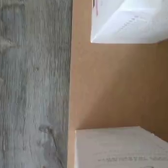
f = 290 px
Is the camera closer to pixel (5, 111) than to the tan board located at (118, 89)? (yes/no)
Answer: no
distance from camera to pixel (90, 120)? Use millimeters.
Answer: approx. 294 millimeters
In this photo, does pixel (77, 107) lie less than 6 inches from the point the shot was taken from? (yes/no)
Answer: no
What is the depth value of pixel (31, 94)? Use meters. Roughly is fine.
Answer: approx. 0.36 meters
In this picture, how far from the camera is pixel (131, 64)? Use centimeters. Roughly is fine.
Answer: approx. 29 centimeters
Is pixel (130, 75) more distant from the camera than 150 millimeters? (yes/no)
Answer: yes
